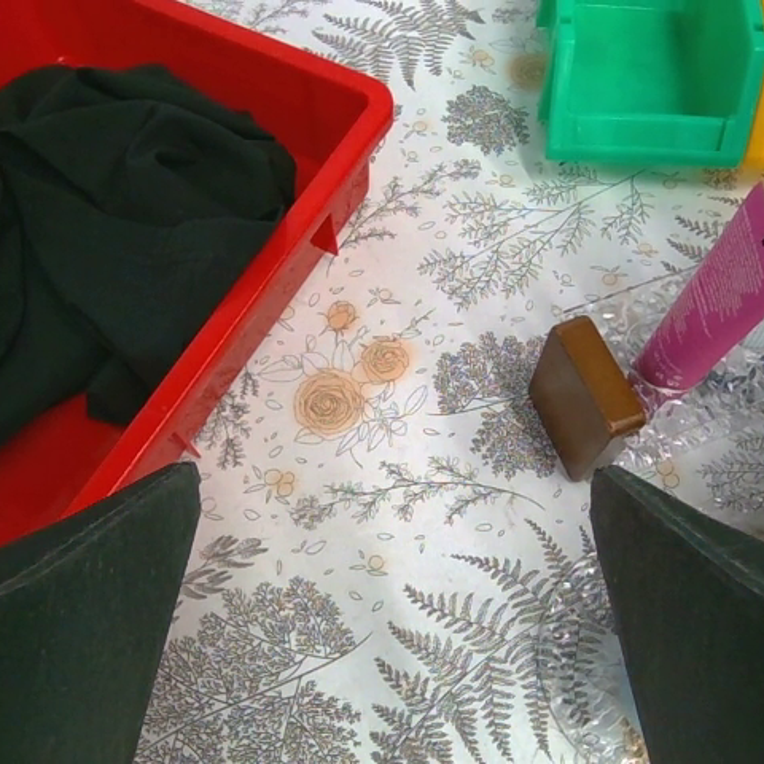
Query: Are the gripper fingertips closer than 40 cm to the brown block at (588, 405)?
Result: yes
